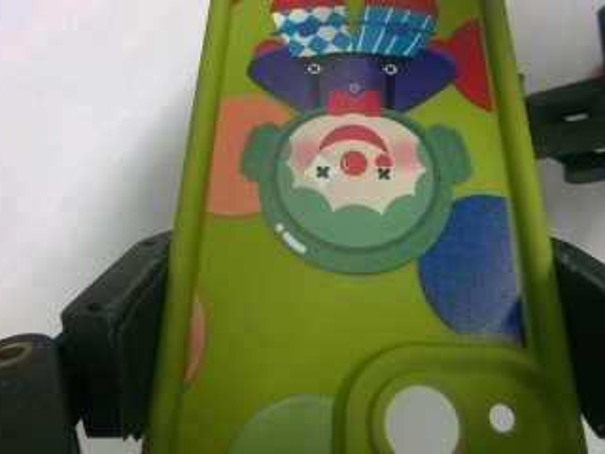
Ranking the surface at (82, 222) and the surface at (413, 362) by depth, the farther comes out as the surface at (82, 222).
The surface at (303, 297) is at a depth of 7.2 cm.
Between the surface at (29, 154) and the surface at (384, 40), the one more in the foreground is the surface at (384, 40).
